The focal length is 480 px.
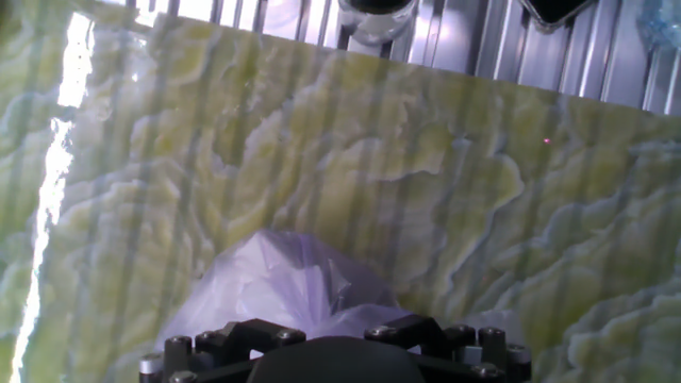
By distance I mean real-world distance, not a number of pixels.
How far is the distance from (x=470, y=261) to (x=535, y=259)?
2.34 inches

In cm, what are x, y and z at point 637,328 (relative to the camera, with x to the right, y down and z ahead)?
(27.3, 13.1, 44.7)

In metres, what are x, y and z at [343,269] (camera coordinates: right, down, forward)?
(0.000, 0.070, 0.406)

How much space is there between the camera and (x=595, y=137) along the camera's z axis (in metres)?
0.44

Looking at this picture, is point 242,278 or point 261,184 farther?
point 261,184

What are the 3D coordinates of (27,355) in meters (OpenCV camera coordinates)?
(-0.302, 0.161, 0.458)

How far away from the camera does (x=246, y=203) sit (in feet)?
1.48

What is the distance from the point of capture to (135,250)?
1.485 ft

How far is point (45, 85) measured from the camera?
0.45 meters

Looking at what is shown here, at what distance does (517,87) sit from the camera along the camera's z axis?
1.455 feet

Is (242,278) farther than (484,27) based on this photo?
No

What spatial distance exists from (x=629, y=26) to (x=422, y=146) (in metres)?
0.22

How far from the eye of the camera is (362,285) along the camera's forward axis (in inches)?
15.83

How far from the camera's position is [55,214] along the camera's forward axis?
1.485 feet

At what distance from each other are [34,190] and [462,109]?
406 millimetres

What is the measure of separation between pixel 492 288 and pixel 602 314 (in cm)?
10.5

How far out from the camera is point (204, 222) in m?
0.45

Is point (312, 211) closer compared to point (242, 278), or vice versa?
point (242, 278)

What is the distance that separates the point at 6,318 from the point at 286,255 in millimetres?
286

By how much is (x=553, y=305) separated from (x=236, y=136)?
33.4cm

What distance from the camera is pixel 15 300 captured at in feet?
1.50
